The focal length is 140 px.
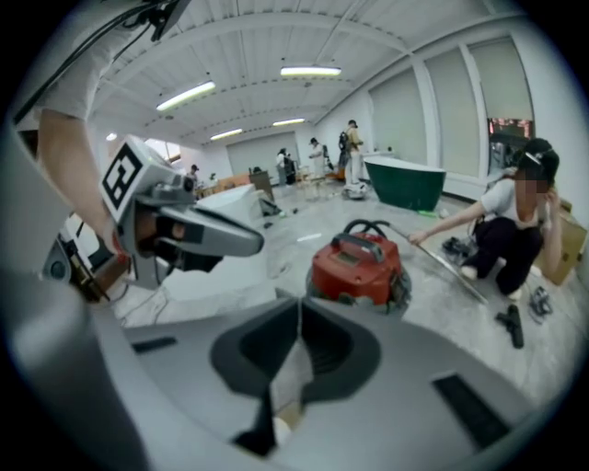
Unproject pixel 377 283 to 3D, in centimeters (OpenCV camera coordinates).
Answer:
(16.3, 10.8, 25.1)

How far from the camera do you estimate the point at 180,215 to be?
108 millimetres

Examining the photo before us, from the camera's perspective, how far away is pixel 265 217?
226.4cm

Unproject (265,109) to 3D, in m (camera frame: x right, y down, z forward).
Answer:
(-1.091, -4.079, 3.671)

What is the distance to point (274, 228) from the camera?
176.1 centimetres

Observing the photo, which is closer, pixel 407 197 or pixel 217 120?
pixel 407 197

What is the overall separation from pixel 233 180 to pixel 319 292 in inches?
277.87

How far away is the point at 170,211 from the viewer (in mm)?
107

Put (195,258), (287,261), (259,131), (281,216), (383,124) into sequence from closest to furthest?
(195,258), (287,261), (281,216), (383,124), (259,131)

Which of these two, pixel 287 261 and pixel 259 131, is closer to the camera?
pixel 287 261

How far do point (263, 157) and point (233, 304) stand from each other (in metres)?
6.773

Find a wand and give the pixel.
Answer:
(447, 264)

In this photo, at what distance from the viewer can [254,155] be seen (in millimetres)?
5951

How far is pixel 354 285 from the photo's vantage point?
25.1cm

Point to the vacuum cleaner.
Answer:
[357, 264]

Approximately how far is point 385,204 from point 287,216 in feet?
4.782

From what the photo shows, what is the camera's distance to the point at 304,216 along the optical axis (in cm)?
194.2

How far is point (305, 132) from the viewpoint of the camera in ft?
19.307

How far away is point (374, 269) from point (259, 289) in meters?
0.777
